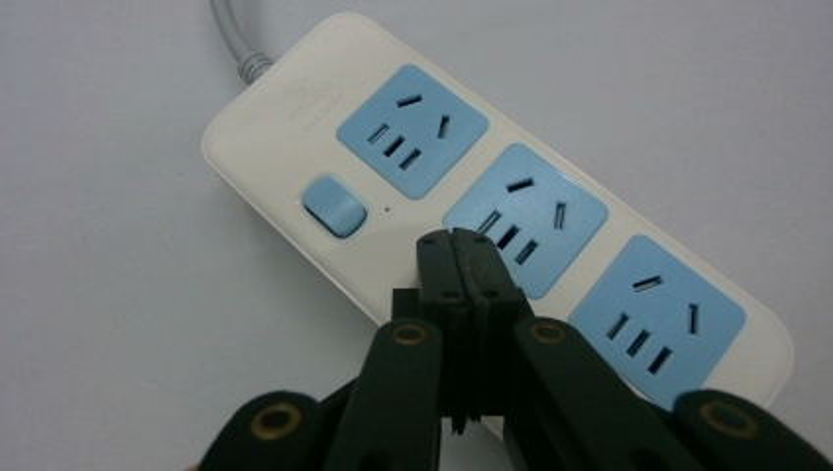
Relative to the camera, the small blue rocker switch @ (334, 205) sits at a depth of 12 centimeters.
